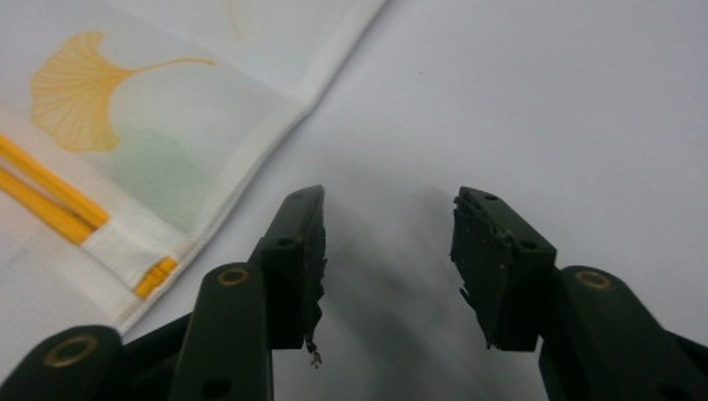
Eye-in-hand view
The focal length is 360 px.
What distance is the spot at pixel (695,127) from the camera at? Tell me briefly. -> The distance from the camera to the spot at pixel (695,127) is 148 mm.
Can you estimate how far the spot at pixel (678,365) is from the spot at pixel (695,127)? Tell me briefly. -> Straight-line distance, the spot at pixel (695,127) to the spot at pixel (678,365): 148 mm.
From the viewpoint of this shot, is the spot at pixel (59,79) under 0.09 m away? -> no
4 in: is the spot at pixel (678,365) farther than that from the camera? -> no
